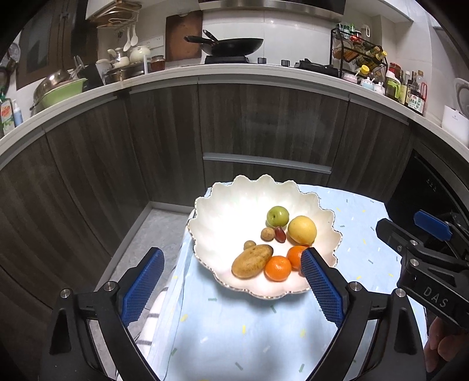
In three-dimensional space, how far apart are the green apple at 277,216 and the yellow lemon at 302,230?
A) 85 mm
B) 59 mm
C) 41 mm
B)
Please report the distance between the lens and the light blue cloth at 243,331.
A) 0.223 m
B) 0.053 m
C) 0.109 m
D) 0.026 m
A)
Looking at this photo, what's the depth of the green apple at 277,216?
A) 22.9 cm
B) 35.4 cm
B)
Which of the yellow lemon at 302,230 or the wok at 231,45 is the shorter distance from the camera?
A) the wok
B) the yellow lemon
B)
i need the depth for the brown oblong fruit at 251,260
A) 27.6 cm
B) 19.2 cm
A)
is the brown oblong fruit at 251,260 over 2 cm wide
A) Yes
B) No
A)
